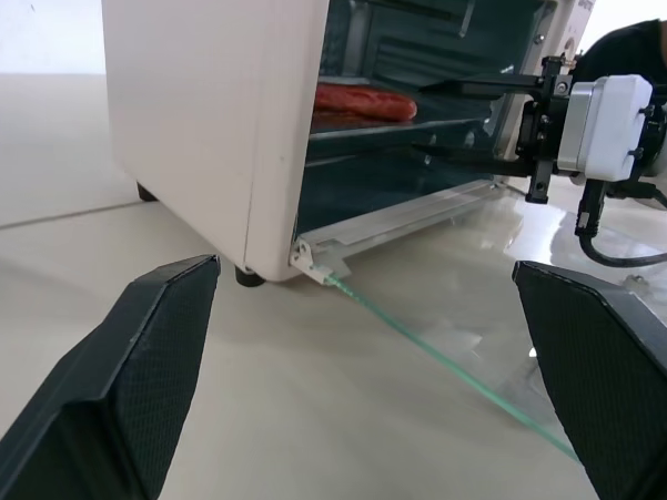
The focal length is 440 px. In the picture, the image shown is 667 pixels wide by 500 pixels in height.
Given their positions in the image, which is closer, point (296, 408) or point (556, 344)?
point (556, 344)

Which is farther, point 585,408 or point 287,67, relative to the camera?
point 287,67

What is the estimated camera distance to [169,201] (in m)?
0.29

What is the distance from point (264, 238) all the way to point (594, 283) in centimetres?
17.4

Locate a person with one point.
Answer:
(637, 44)

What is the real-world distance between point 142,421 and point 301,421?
0.14 meters

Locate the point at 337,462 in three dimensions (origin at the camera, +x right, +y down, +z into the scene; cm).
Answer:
(0.2, 8.6, 17.7)

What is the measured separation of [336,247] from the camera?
0.23m

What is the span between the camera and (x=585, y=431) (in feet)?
0.24

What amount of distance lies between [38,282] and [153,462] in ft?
0.75

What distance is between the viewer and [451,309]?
0.921 ft

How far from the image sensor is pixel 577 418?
7.6 cm

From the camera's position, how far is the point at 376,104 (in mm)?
327

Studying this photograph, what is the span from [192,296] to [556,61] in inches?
11.82

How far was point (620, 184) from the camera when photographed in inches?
10.72

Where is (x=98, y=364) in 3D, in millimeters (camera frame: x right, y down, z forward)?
(-33, 16, 61)

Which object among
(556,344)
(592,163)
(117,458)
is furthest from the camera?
(592,163)

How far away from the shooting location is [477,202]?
34.5 centimetres
